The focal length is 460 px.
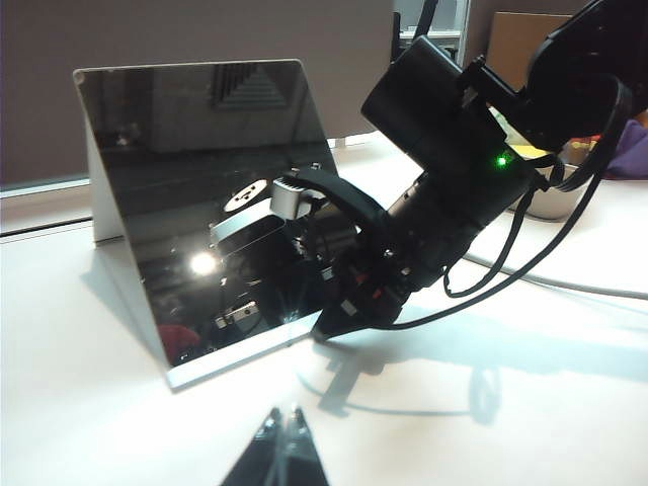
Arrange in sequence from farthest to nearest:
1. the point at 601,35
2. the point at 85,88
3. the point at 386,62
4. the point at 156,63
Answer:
the point at 386,62 > the point at 156,63 > the point at 85,88 > the point at 601,35

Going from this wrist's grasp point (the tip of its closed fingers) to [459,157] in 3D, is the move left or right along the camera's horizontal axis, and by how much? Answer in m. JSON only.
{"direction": "right", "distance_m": 0.085}

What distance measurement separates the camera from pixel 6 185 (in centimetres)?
60.0

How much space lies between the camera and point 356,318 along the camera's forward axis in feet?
1.098

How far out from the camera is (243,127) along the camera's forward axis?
0.433m

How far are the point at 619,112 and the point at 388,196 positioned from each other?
1.411 ft

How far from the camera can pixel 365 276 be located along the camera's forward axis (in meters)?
0.314

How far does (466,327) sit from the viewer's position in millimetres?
386

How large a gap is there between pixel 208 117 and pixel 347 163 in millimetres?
397

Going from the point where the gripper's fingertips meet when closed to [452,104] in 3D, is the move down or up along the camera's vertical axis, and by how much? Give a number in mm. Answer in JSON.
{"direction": "up", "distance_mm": 119}

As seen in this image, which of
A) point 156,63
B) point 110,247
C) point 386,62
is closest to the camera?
point 110,247

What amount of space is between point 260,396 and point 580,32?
284 mm

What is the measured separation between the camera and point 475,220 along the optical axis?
0.290m

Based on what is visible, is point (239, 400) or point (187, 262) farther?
point (187, 262)

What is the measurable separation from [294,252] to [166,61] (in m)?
0.410

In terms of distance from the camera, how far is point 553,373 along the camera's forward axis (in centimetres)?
34.1

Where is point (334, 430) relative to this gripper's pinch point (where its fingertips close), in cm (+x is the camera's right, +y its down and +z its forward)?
(1.1, 7.9, 19.4)

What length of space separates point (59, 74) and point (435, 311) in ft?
1.774

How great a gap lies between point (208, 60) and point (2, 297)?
0.425 m

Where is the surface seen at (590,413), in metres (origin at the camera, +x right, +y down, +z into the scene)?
(0.172, 0.113, 0.307)

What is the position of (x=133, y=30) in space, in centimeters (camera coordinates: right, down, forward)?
(-26.0, -27.9, 60.4)

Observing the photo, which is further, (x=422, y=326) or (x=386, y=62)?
(x=386, y=62)

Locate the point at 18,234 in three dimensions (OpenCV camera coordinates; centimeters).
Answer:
(-35.4, -1.1, 52.1)

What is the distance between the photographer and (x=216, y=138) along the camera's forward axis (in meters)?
0.417

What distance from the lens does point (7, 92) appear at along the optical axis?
0.557 metres

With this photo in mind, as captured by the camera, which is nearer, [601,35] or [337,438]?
[601,35]

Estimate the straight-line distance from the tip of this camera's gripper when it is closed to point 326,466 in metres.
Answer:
0.194
